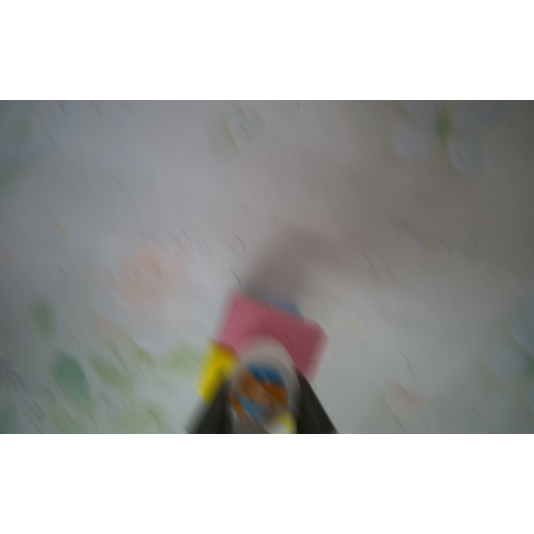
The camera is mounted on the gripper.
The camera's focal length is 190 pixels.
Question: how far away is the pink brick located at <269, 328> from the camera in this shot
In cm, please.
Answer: It's roughly 10.8 centimeters from the lens.

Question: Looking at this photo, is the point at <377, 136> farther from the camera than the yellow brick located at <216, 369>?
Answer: yes

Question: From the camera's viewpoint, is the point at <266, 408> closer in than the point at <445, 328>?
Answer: yes

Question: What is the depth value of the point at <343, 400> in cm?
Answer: Maybe 19.0 centimeters.

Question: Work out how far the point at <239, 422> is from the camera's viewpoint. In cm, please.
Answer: Roughly 8.4 centimeters.

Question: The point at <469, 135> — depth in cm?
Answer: Approximately 17.4 centimeters.

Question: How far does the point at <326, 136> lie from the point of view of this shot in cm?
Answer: It's 17.4 centimeters away.

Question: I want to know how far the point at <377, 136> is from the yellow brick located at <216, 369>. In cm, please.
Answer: 22.8 centimeters

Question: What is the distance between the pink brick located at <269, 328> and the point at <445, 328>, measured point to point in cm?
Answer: Roughly 19.6 centimeters.

